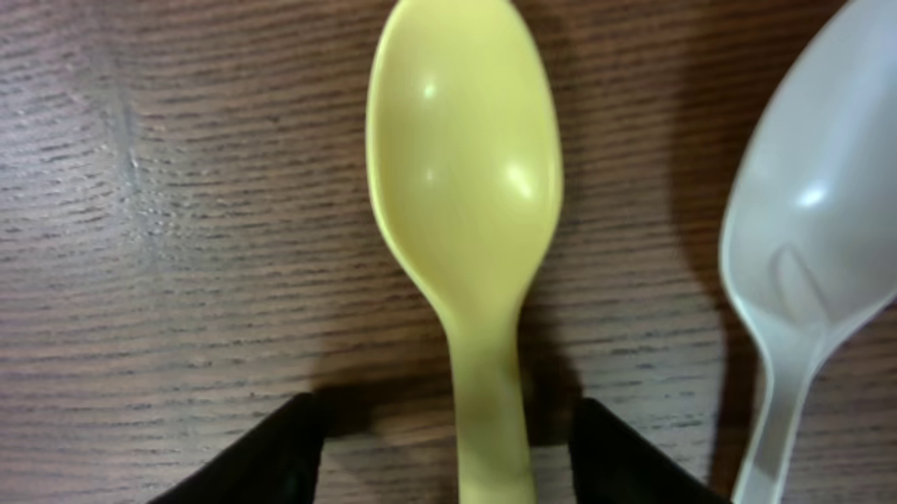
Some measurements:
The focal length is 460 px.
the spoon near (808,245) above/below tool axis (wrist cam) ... Up: 3.8 cm
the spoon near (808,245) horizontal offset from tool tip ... Right: 6.6 cm
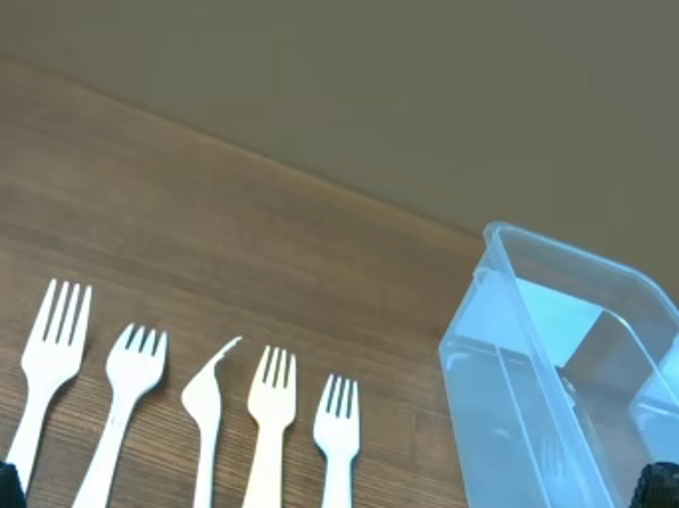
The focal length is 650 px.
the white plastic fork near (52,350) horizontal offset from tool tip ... Left: 14.2 cm
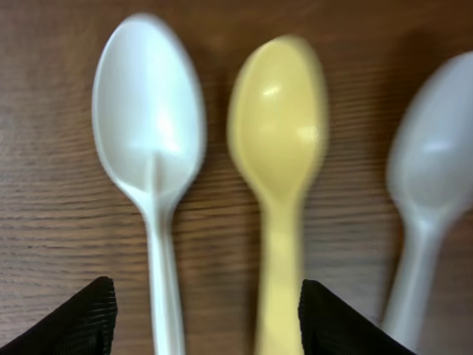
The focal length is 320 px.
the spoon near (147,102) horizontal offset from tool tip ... Left: 2.0 cm
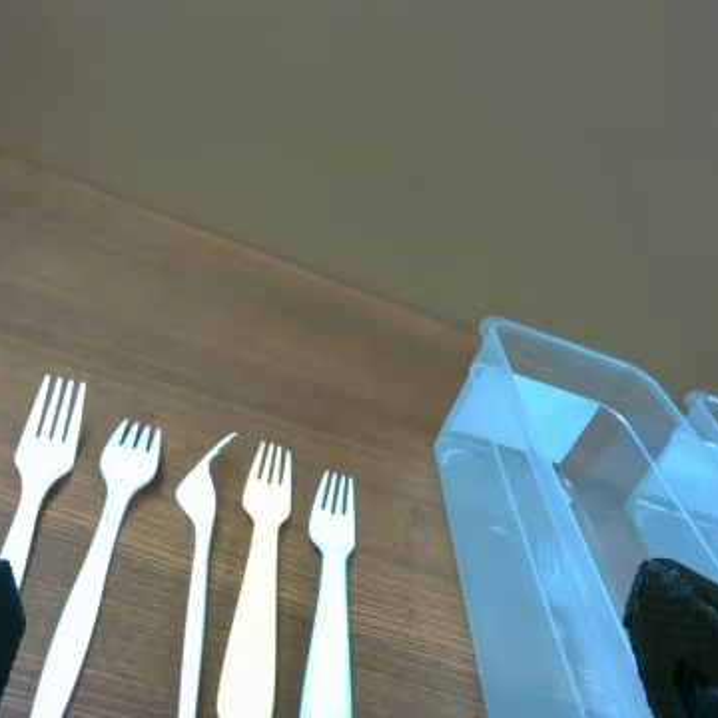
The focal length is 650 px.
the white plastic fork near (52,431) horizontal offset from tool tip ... Left: 14.4 cm
